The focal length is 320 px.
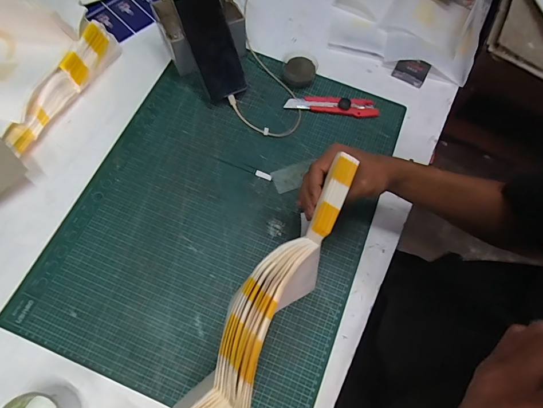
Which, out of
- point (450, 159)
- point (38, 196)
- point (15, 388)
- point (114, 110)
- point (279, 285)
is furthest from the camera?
point (450, 159)

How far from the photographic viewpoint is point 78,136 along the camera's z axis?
55.5 centimetres

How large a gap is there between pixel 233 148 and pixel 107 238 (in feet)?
0.809

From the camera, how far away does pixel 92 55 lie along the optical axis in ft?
1.877

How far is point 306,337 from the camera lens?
18.15 inches

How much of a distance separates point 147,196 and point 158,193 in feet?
0.058

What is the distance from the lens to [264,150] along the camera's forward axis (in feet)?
1.842

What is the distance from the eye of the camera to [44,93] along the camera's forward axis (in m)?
0.532

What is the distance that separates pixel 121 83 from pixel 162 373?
0.502m

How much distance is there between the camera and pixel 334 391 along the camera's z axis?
44.2 centimetres

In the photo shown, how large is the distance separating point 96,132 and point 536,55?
76.0 centimetres

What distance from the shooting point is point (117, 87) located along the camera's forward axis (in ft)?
1.974

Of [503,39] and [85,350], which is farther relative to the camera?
[503,39]

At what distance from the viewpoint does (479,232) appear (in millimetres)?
448

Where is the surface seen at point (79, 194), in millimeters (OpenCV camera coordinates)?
(-309, -15, 522)

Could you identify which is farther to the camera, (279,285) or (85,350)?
(85,350)

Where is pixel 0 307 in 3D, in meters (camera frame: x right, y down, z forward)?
(-0.386, 0.147, 0.459)

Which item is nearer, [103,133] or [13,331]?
[13,331]

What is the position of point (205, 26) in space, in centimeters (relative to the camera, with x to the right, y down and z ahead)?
(-11.0, -29.4, 53.5)

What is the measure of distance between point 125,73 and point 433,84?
0.589m

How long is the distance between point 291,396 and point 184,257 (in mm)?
246

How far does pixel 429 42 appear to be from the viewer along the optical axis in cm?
64.2

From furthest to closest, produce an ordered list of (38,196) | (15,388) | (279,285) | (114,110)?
(114,110) → (38,196) → (15,388) → (279,285)
